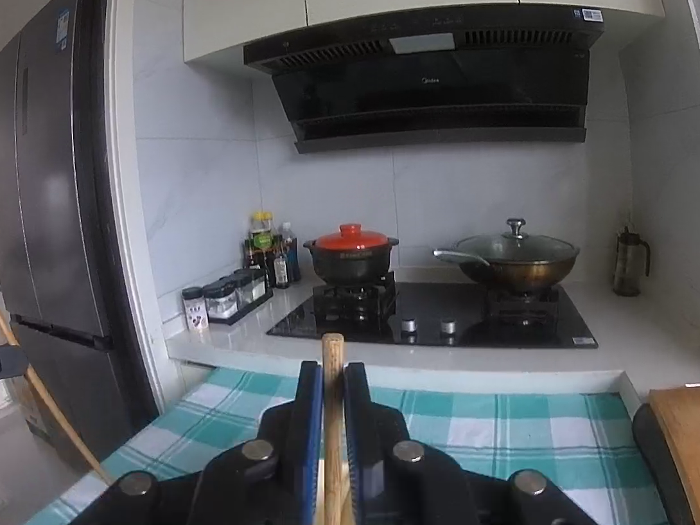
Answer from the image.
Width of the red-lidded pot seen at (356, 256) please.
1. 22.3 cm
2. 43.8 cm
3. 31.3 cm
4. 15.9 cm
1

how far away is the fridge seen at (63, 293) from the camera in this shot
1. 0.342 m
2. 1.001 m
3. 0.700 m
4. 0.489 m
2

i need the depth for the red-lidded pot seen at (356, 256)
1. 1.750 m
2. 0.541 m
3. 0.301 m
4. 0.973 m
4

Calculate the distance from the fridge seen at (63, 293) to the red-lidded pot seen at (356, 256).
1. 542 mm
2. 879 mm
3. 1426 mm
2

